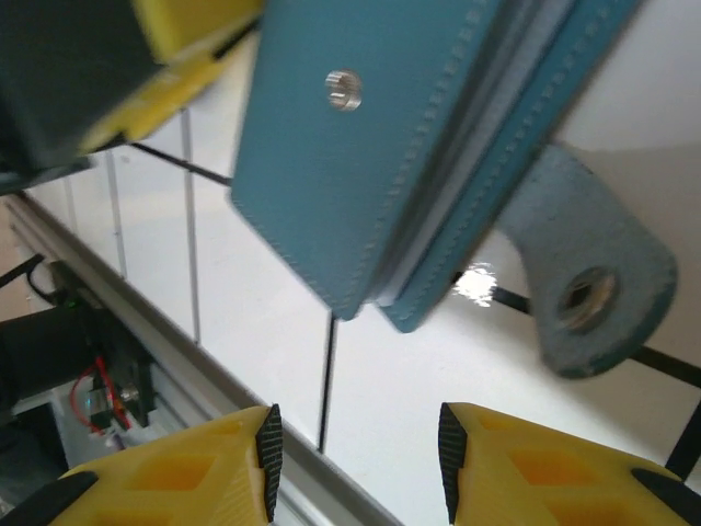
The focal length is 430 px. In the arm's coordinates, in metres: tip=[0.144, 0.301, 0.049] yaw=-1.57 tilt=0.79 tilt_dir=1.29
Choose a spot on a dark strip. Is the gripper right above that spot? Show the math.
Dark strip: at (330, 361)
Where the gripper would land: (458, 361)
Gap right in the picture ≈ -0.052 m
Gap up in the picture ≈ -0.018 m
Picture right, in the arm's axes = (cos(yaw), sin(yaw)) = (cos(-1.57), sin(-1.57)) = (0.001, -1.000)
Picture up, in the arm's axes = (-sin(yaw), cos(yaw)) = (1.000, 0.001)
Move = gap right × picture right + gap up × picture up = -0.052 × (0.001, -1.000) + (-0.018) × (1.000, 0.001) = (-0.018, 0.052) m
Target = tip + move = (0.144, 0.301) + (-0.018, 0.052) = (0.126, 0.353) m
Length of the move = √((-0.018)² + 0.052²) = 0.055 m
Lined up (within 0.02 m)? 0.055 ≥ 0.02, so no
